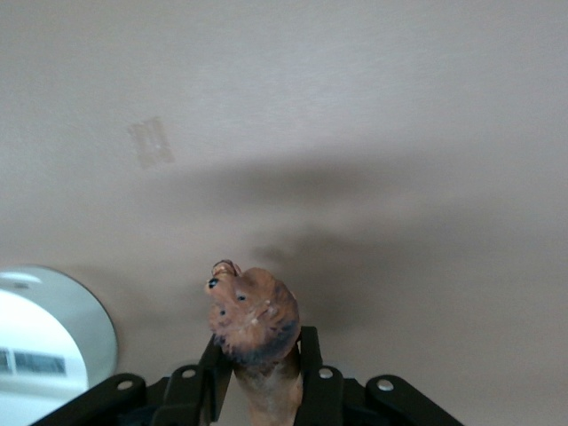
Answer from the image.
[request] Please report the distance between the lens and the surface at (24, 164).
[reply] About 0.226 meters
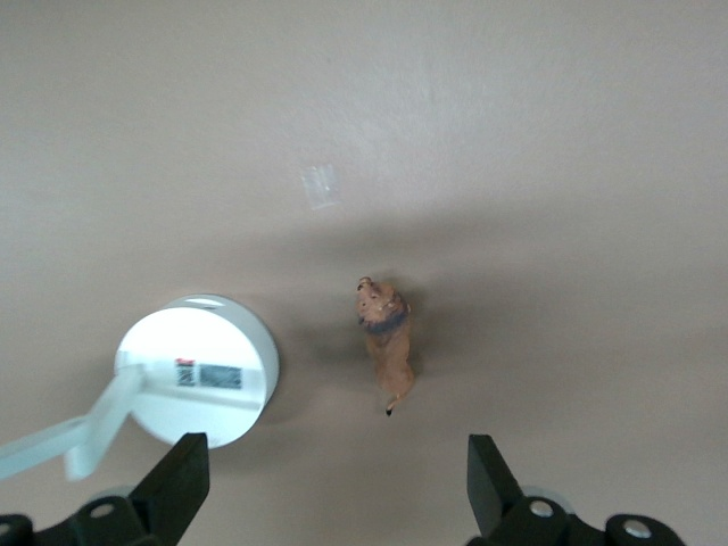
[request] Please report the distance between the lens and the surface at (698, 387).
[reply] About 0.345 meters
